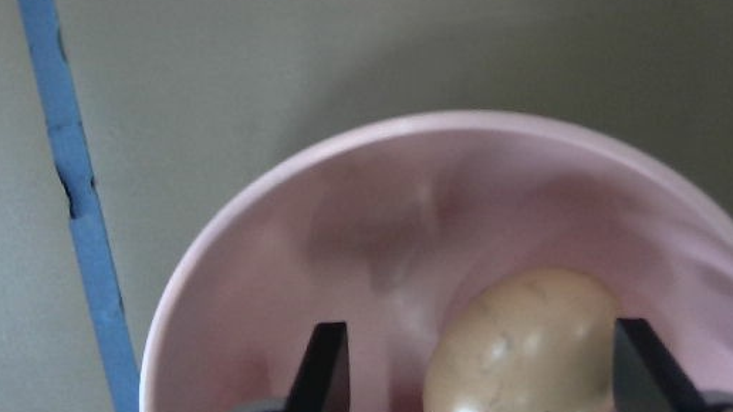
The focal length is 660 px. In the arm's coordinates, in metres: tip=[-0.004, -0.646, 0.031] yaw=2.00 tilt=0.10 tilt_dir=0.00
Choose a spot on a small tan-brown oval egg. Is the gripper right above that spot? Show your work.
Small tan-brown oval egg: pixel (516, 385)
Going straight down, the gripper lands at: (477, 353)
Offset right in the image ≈ 0.008 m
Offset up in the image ≈ -0.004 m
Image right, in the arm's axes = (cos(yaw), sin(yaw)) = (cos(2.00), sin(2.00)) = (-0.416, 0.909)
Image up, in the arm's axes = (-sin(yaw), cos(yaw)) = (-0.909, -0.416)
Move = offset right × image right + offset up × image up = 0.008 × (-0.416, 0.909) + (-0.004) × (-0.909, -0.416) = (0.000, 0.009) m
Goal = tip + move = (-0.004, -0.646) + (0.000, 0.009) = (-0.004, -0.637) m
Distance to move = √(0.000² + 0.009²) = 0.009 m
Lined up (within 0.02 m)? 0.009 < 0.02, so yes
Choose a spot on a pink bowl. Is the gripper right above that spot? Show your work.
Pink bowl: pixel (377, 229)
Going straight down, the gripper lands at: (477, 353)
Offset right in the image ≈ -0.026 m
Offset up in the image ≈ 0.027 m
Image right, in the arm's axes = (cos(yaw), sin(yaw)) = (cos(2.00), sin(2.00)) = (-0.416, 0.909)
Image up, in the arm's axes = (-sin(yaw), cos(yaw)) = (-0.909, -0.416)
Move = offset right × image right + offset up × image up = -0.026 × (-0.416, 0.909) + 0.027 × (-0.909, -0.416) = (-0.014, -0.035) m
Goal = tip + move = (-0.004, -0.646) + (-0.014, -0.035) = (-0.018, -0.681) m
Distance to move = √((-0.014)² + (-0.035)²) = 0.038 m
Lined up (within 0.02 m)? 0.038 ≥ 0.02, so no
